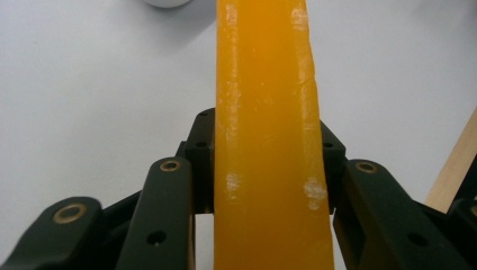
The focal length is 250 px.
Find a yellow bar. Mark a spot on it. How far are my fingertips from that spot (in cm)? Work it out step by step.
Where the fingertips would meet: pixel (249, 124), depth ≈ 10.8 cm
Yellow bar: pixel (272, 218), depth ≈ 7.0 cm
Forward = object depth − fingertip depth = 7.0 − 10.8 = -3.8 cm
Right of the fingertips ≈ 0.5 cm
Down from the fingertips ≈ 2.9 cm
Total distance = √(forward² + right² + down²) = √((-3.8)² + 0.5² + 2.9²) = 4.8 cm
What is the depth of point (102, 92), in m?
0.206
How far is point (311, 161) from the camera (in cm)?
7.5
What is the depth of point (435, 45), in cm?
25.9
